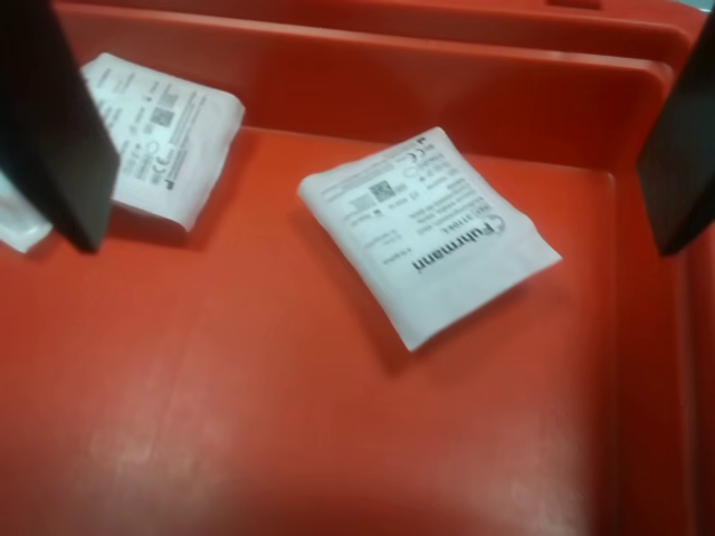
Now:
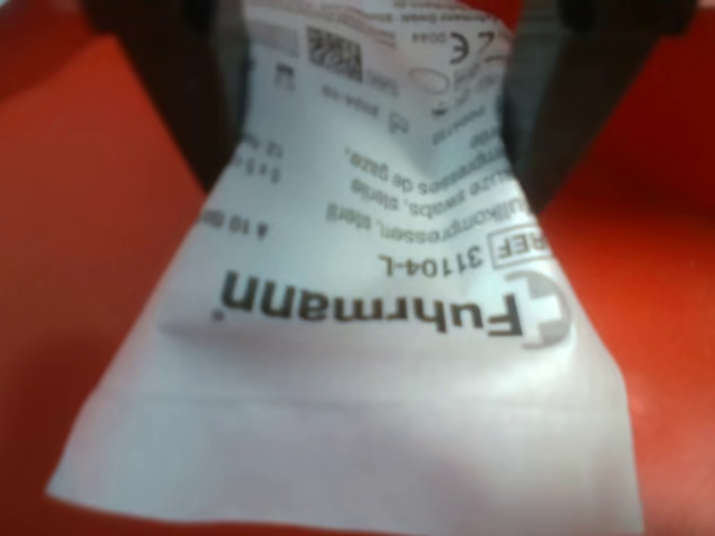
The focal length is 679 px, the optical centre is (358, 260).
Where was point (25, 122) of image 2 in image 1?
[243, 218]
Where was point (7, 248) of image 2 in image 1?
[272, 265]
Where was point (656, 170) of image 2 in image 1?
[494, 149]
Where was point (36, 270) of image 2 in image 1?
[289, 269]
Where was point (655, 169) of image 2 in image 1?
[493, 149]
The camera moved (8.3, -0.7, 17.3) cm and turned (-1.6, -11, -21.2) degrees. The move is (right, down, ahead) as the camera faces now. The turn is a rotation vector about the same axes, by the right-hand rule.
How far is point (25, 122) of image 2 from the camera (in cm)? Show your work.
In image 1: (243, 218)
Lens distortion: small
Corrected for the turn = (243, 218) rotated by (1.6, 11, 21.2) degrees = (398, 185)
Parallax in x = 398 − 25 = 373 px
Pixels from centre = 398 − 358 = 40 px
Depth = (focal length × move right − pixels from centre × move ahead) / parallax = (679 × 8.3 − 40 × 17.3) / 373 = (5635.7 − 692) / 373 = 4943.7 / 373 = 13.3 cm
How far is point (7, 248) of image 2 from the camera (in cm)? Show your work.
In image 1: (272, 265)
Lens distortion: small
Corrected for the turn = (272, 265) rotated by (1.6, 11, 21.2) degrees = (407, 239)
Parallax in x = 407 − 7 = 400 px
Pixels from centre = 407 − 358 = 49 px
Depth = (focal length × move right − pixels from centre × move ahead) / parallax = (679 × 8.3 − 49 × 17.3) / 400 = (5635.7 − 847.7) / 400 = 4788 / 400 = 12.0 cm
